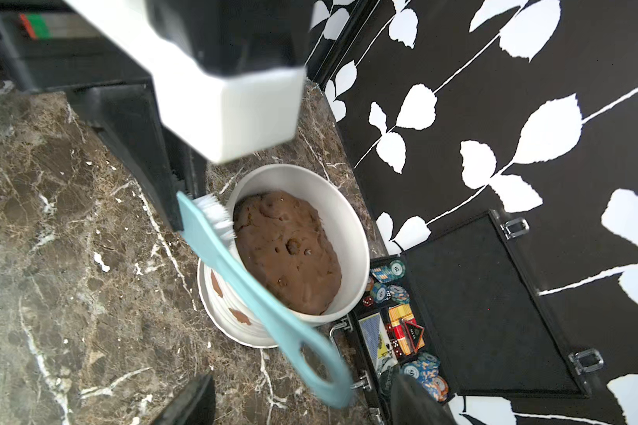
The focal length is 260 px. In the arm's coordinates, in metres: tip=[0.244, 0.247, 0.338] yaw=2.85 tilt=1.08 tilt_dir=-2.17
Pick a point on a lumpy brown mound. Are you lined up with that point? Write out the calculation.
Lumpy brown mound: pixel (286, 252)
Where the gripper would land if lowered vertically: (178, 397)
Gap right in the picture ≈ 0.085 m
Gap up in the picture ≈ 0.160 m
Picture right, in the arm's axes = (cos(yaw), sin(yaw)) = (cos(2.85), sin(2.85)) = (-0.958, 0.287)
Picture up, in the arm's axes = (-sin(yaw), cos(yaw)) = (-0.287, -0.958)
Move = gap right × picture right + gap up × picture up = 0.085 × (-0.958, 0.287) + 0.160 × (-0.287, -0.958) = (-0.127, -0.129) m
Target = tip + move = (0.244, 0.247) + (-0.127, -0.129) = (0.117, 0.118) m
Distance to move = √((-0.127)² + (-0.129)²) = 0.181 m
Lined up (within 0.02 m)? 0.181 ≥ 0.02, so no
